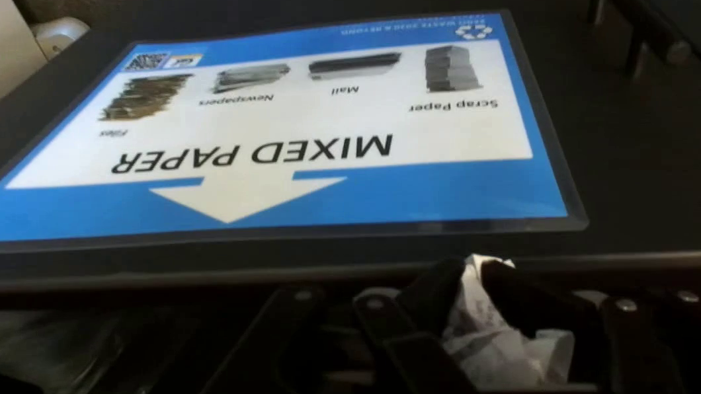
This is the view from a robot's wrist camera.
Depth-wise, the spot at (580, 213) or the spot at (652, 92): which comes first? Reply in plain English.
The spot at (580, 213), by the look of it.
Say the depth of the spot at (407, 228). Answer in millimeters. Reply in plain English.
Looks like 193 mm.
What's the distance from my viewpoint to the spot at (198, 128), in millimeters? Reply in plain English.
281 mm from the camera.
